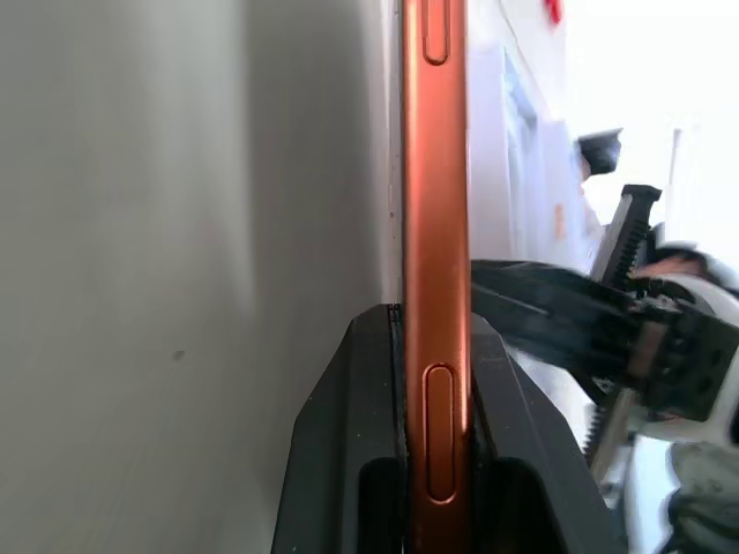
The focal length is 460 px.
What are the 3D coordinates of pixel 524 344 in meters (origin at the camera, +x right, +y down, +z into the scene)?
(0.046, 0.019, 0.134)

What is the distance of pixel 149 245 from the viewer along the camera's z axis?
77mm

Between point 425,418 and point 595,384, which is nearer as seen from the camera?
point 425,418

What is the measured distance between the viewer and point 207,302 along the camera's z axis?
0.085m

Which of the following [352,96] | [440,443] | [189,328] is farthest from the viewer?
[352,96]

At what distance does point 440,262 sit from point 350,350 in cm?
2.2

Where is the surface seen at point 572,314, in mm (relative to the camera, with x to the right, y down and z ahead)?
(61, 10, 135)

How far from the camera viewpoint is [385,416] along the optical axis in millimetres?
64

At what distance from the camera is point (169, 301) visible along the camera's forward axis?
79 mm

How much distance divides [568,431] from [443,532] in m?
0.023

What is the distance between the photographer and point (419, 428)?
62 millimetres

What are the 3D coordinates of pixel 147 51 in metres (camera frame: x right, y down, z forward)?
(-0.039, -0.040, 0.078)

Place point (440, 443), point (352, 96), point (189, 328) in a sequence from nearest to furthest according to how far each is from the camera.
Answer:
point (440, 443)
point (189, 328)
point (352, 96)

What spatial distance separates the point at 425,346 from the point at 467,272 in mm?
12

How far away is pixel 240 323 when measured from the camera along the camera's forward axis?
9.1cm

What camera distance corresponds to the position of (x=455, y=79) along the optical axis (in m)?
0.068

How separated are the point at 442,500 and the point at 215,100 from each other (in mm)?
83

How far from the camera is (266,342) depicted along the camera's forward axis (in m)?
0.095

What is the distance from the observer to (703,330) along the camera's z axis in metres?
0.141

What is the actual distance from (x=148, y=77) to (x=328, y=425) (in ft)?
0.218

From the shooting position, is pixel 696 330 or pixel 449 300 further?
pixel 696 330

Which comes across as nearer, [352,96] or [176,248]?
[176,248]

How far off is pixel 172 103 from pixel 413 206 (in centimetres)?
5.0
